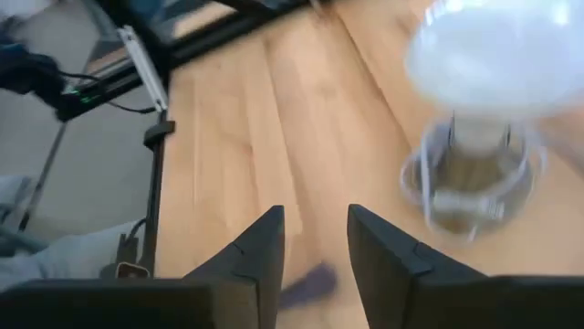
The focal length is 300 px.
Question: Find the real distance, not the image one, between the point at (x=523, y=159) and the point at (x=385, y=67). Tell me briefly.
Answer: Just about 22.1 cm.

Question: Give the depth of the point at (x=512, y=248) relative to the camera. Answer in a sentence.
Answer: It's about 24.3 cm away.

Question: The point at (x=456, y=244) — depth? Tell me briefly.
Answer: Estimated at 25.8 cm.

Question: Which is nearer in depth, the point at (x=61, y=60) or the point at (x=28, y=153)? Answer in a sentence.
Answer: That's the point at (x=28, y=153).

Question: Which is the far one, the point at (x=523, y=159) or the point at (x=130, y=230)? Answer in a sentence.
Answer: It would be the point at (x=130, y=230).

